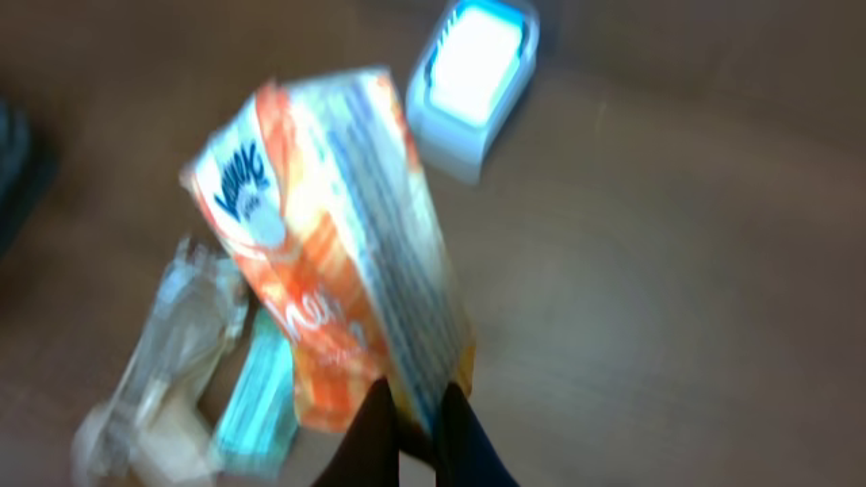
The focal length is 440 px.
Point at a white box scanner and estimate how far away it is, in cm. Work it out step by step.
Pixel: (476, 62)
Edge pixels: (423, 55), (514, 102)
Span in the image = sqrt((514 - 423)**2 + (102 - 55)**2) = 102 px
Real span ~ 9.2 cm
Distance = focal length * real span / span in the image = 440 * 9.2 / 102 = 39.7 cm
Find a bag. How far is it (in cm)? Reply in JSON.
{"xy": [376, 329], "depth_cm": 8.0}
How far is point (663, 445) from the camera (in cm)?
34.7
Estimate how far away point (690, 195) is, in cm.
39.2
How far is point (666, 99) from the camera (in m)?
0.417
